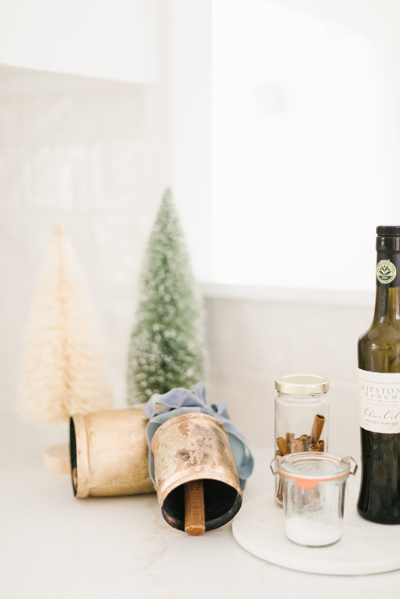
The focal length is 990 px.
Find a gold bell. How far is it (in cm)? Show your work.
Location: (194, 464)
Edge pixels: (182, 414), (210, 529)
Size in pixels = sqrt((210 - 182)^2 + (529 - 414)^2) = 118 px
Actual size: about 12.3 cm
Depth = focal length * actual size / size in pixels = 990 * 12.3 / 118 = 103.2 cm
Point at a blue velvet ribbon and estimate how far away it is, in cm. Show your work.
Location: (195, 404)
Edge pixels: (150, 398), (253, 459)
Size in pixels = sqrt((253 - 150)^2 + (459 - 398)^2) = 120 px
Actual size: about 13.6 cm
Depth = focal length * actual size / size in pixels = 990 * 13.6 / 120 = 112.2 cm
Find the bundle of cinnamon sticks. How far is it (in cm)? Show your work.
Location: (301, 444)
Edge pixels: (276, 497), (324, 416)
Size in pixels = sqrt((324 - 276)^2 + (497 - 416)^2) = 94 px
Actual size: about 10.1 cm
Depth = focal length * actual size / size in pixels = 990 * 10.1 / 94 = 106.4 cm
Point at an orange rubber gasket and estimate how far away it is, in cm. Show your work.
Location: (310, 481)
Edge pixels: (278, 474), (348, 474)
Size in pixels = 348 - 278 = 70 px
Actual size: about 6.8 cm
Depth = focal length * actual size / size in pixels = 990 * 6.8 / 70 = 96.2 cm
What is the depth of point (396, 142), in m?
1.26
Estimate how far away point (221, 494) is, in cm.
105.3
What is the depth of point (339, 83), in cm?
131.3
